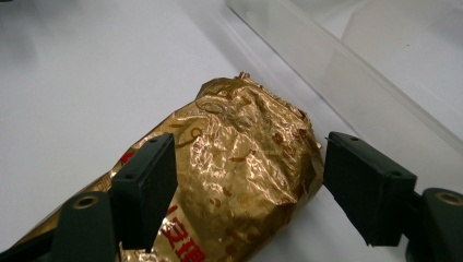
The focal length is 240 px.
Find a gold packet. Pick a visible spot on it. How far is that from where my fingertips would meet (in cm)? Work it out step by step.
Where the fingertips would meet: pixel (249, 144), depth ≈ 11.2 cm
Gold packet: pixel (249, 164), depth ≈ 10.8 cm
Ahead = object depth − fingertip depth = 10.8 − 11.2 = -0.4 cm
Right of the fingertips ≈ 0.0 cm
Down from the fingertips ≈ 0.9 cm
Straight-line distance = √(ahead² + right² + down²) = √((-0.4)² + 0.0² + 0.9²) = 1.0 cm
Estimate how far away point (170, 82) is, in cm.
17.6
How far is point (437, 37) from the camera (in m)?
0.159
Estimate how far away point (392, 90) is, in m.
0.091
